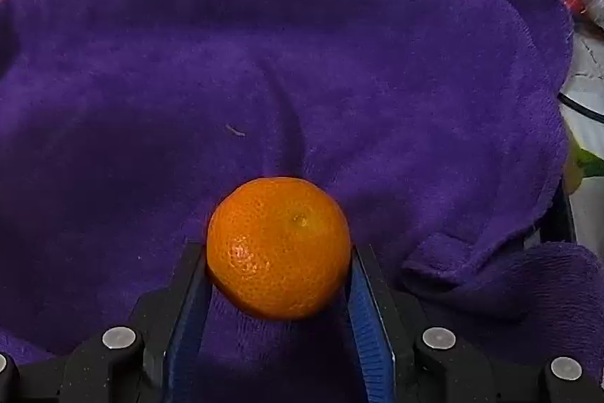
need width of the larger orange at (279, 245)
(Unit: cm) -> I'd estimate 3.7 cm.
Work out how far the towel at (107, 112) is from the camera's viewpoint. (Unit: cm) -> Estimated at 21.0 cm.
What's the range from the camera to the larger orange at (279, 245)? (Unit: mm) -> It's roughly 105 mm from the lens.
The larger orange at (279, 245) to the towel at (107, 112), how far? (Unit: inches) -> About 5.6 in, straight-line.
